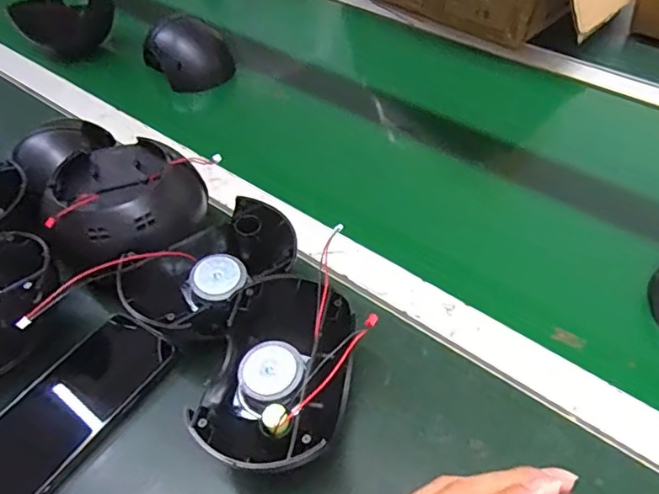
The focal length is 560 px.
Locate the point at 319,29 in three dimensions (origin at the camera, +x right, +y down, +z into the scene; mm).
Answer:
(-18, -451, 1149)

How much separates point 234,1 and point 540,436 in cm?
106.2

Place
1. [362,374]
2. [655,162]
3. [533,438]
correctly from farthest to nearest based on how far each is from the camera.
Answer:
1. [655,162]
2. [362,374]
3. [533,438]

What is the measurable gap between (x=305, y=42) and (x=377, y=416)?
3.114 ft

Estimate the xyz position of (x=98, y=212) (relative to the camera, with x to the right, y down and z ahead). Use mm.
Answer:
(-179, -27, 448)

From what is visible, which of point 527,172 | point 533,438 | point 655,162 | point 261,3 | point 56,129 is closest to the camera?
point 533,438

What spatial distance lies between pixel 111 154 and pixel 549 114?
2.083ft

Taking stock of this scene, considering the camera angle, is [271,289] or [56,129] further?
[56,129]

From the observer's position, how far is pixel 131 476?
1.283ft

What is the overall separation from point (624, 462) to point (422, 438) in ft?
0.451

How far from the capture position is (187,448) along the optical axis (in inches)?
15.68

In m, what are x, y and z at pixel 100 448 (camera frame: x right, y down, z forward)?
(-0.159, 0.141, 0.405)

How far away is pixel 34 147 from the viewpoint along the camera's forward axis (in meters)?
0.560

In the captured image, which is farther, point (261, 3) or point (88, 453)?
point (261, 3)

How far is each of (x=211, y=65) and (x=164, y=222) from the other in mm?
373

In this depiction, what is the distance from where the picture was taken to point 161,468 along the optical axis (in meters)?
0.393

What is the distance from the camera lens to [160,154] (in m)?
0.496

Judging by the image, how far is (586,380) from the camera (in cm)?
41.4

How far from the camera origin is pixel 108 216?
0.445 meters

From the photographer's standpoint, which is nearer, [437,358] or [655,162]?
[437,358]

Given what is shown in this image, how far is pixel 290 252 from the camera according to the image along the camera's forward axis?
0.443 metres

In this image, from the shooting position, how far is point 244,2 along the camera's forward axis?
1154 millimetres

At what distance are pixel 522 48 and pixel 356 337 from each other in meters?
0.593
